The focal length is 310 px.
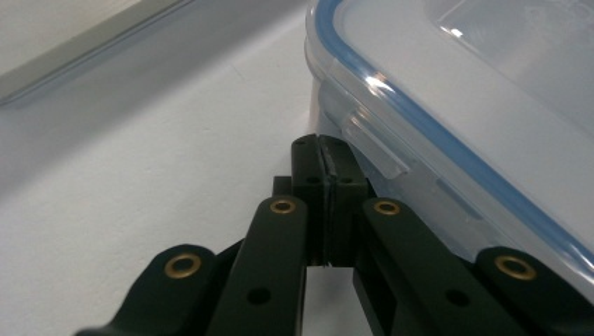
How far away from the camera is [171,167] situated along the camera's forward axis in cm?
13.3

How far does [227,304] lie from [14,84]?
15.6 centimetres

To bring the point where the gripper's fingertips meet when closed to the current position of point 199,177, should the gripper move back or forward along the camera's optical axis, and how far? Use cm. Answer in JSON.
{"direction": "forward", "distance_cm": 2.0}

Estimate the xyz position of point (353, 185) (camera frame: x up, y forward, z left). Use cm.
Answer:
(-0.5, 8.3, -1.5)

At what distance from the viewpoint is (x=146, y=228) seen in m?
0.123

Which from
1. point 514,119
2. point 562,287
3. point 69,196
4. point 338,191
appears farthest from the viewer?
point 514,119

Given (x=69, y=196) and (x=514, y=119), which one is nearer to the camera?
(x=69, y=196)

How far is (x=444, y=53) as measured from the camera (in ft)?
0.529

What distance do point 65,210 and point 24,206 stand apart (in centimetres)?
1.7

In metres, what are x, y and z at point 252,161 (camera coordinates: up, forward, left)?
(0.003, 0.135, 0.020)

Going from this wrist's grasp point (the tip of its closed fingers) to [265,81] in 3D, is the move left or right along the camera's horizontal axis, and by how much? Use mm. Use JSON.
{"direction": "left", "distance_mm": 26}

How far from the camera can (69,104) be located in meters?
0.142

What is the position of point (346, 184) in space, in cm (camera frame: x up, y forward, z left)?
(-0.4, 8.3, -1.4)

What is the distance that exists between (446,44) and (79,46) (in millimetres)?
185

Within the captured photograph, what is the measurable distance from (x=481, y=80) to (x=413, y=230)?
125 millimetres

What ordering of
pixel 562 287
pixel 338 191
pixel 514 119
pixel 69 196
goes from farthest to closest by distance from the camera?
pixel 514 119 > pixel 69 196 > pixel 338 191 > pixel 562 287

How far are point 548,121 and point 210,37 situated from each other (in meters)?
0.175

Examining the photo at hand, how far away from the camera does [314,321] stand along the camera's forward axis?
0.112 meters

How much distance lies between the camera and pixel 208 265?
0.060 meters

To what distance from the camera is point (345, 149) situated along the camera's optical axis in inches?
4.06

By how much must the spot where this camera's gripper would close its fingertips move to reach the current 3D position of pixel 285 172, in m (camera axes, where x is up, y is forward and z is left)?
(0.000, 0.022, 0.015)

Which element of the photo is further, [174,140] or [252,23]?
[252,23]

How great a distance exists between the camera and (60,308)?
0.112 metres

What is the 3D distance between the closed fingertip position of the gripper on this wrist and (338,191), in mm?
29

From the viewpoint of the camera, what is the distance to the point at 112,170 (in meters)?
0.131
